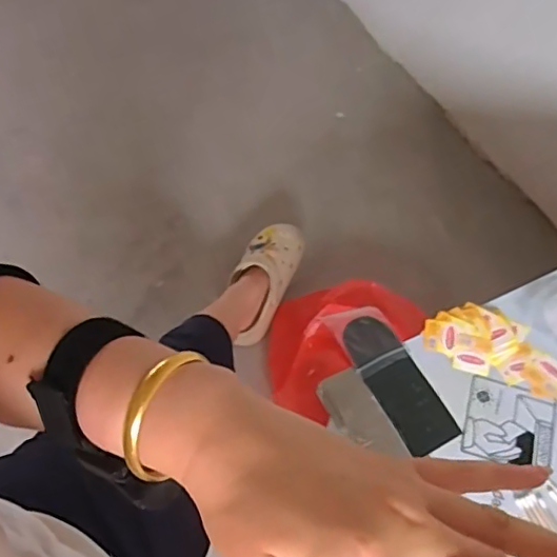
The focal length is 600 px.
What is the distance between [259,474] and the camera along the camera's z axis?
24.1 cm

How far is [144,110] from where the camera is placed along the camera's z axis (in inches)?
63.53

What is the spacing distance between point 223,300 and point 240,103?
73.5 cm

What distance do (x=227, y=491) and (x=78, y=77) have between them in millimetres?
1590

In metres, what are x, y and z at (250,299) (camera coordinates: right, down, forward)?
(-0.057, 0.041, 1.115)

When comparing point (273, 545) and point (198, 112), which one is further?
point (198, 112)

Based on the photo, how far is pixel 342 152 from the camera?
5.078 feet

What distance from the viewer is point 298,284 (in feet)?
4.41

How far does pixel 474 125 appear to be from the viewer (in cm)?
158.3

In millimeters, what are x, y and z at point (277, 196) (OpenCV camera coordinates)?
(-8, -182, 1368)

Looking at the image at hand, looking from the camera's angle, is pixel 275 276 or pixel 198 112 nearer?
pixel 275 276

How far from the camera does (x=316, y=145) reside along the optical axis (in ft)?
5.13

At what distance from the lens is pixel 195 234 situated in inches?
54.28

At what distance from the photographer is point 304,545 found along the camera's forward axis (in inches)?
8.59

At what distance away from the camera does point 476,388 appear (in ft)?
2.21

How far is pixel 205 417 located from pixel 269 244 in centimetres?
95.1

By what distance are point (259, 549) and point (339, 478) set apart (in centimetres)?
4.2

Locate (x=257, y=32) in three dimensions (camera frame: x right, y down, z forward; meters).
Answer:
(-0.075, -0.776, 1.955)

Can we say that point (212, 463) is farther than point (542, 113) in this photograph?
No

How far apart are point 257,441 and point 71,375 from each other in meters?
0.10

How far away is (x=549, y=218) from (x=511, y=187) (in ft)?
0.42

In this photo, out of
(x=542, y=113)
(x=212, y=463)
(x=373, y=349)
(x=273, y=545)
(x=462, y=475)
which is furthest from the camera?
(x=542, y=113)

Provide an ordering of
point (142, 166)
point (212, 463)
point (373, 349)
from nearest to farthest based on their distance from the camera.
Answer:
point (212, 463) < point (373, 349) < point (142, 166)
